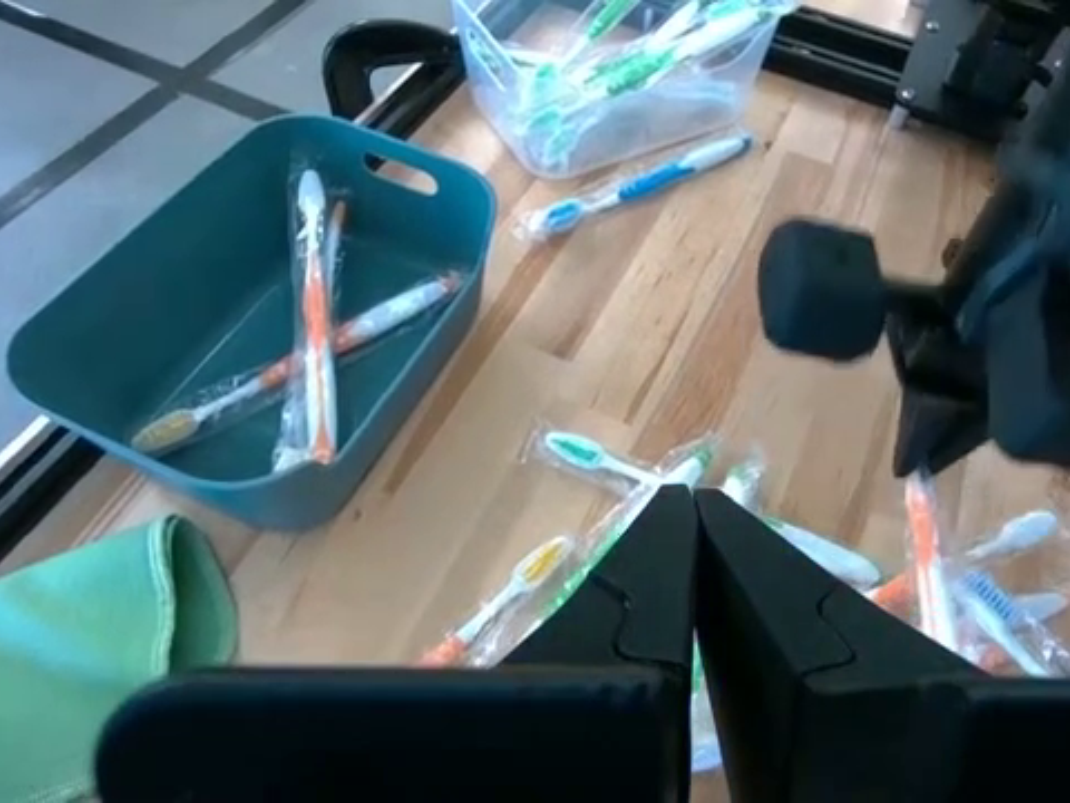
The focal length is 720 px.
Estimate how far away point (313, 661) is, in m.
0.312
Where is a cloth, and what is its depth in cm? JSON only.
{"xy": [36, 647], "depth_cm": 29.1}
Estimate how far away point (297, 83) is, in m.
1.859
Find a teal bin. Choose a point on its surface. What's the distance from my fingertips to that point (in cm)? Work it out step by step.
Where the fingertips would meet: pixel (690, 533), depth ≈ 11.0 cm
Teal bin: pixel (170, 320), depth ≈ 36.0 cm
Ahead = object depth − fingertip depth = 36.0 − 11.0 = 25.0 cm
Right of the fingertips ≈ -23.8 cm
Down from the fingertips ≈ -6.3 cm
Total distance = √(ahead² + right² + down²) = √(25.0² + (-23.8)² + (-6.3)²) = 35.1 cm
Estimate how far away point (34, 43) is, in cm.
186.4
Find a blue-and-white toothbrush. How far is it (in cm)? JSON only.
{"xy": [558, 219], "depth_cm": 44.8}
